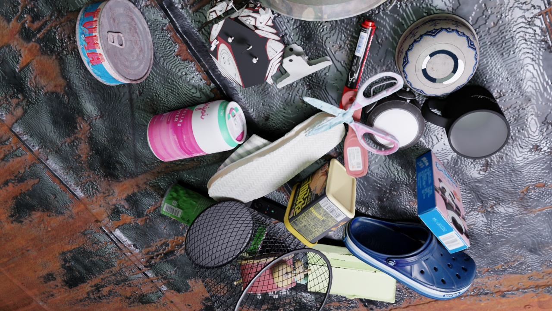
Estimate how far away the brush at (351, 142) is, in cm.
66.0
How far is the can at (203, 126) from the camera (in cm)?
70.8
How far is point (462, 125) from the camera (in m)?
0.544
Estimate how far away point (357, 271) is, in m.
0.805
